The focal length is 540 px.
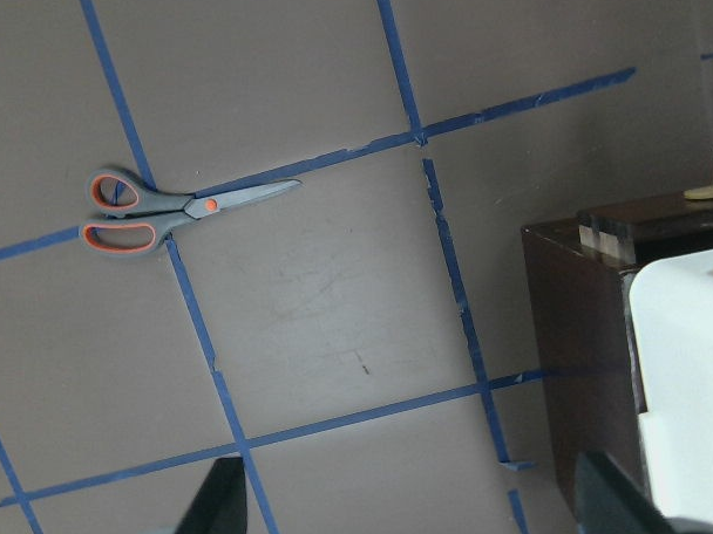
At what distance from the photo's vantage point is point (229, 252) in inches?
18.09

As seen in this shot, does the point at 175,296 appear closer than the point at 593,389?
No

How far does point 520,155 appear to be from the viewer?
43.3cm

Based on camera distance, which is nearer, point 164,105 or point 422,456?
point 164,105

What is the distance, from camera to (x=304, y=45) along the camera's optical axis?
0.422 meters

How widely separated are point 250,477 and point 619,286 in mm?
371

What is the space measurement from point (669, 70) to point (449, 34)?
172mm

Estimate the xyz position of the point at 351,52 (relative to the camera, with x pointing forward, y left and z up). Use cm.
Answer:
(42.1, 0.4, 16.7)

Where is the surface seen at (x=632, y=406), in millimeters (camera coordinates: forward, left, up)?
(311, -161, -82)

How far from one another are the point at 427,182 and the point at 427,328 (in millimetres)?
125

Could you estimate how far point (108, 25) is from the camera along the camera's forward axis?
1.393 ft

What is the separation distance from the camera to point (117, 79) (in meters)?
0.433

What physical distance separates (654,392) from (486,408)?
202mm

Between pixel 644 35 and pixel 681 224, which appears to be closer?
pixel 681 224

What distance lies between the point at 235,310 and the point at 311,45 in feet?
0.744

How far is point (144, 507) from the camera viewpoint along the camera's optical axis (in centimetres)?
51.7

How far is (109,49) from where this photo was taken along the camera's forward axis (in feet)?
1.406

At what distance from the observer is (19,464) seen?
0.513 metres

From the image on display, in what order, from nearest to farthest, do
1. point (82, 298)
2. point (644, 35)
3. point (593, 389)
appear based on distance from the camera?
point (593, 389) → point (644, 35) → point (82, 298)

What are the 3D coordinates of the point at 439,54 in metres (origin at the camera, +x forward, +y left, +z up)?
(0.419, -0.064, 0.164)

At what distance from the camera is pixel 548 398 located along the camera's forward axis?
46.7 centimetres

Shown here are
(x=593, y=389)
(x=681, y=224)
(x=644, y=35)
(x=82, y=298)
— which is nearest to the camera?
(x=681, y=224)

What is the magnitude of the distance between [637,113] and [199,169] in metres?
0.351
